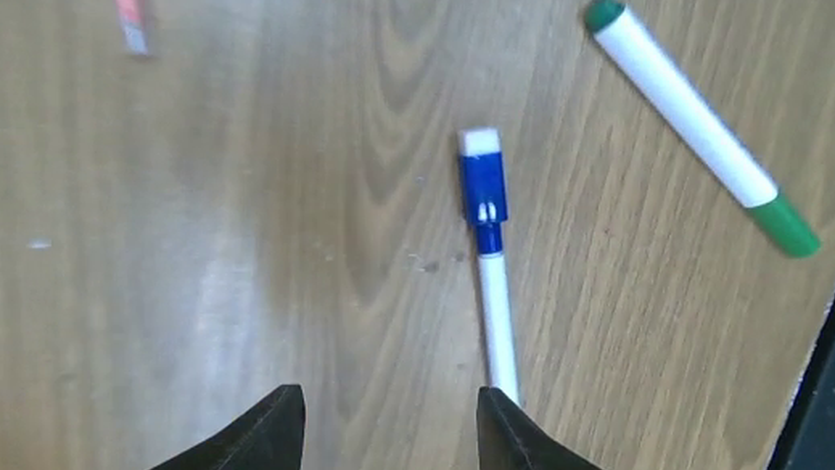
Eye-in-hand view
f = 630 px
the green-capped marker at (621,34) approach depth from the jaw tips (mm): 114
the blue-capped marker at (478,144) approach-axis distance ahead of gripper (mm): 90
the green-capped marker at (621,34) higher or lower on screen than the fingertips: higher
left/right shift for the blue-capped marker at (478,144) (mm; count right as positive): +26
